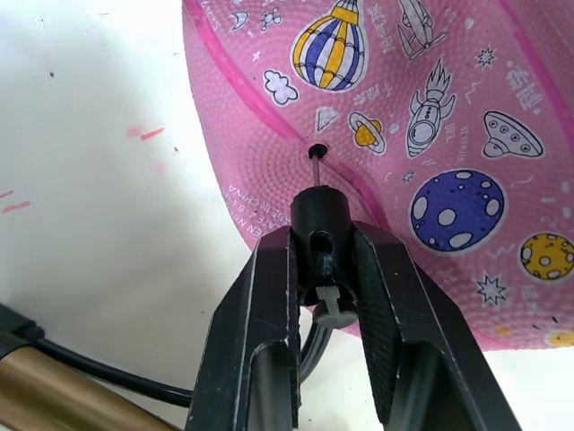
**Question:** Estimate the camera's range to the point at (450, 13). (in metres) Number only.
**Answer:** 0.101

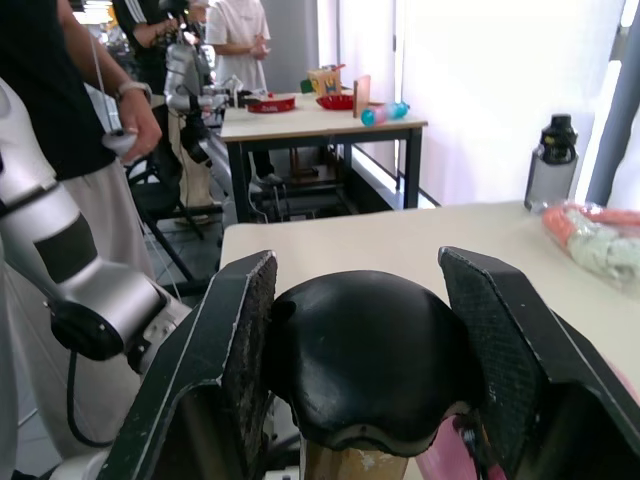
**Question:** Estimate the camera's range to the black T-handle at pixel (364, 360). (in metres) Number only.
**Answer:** 0.070

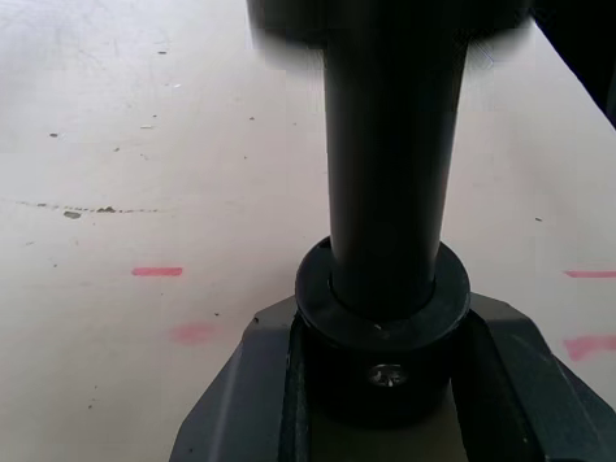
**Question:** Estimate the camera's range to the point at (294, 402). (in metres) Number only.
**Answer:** 0.066

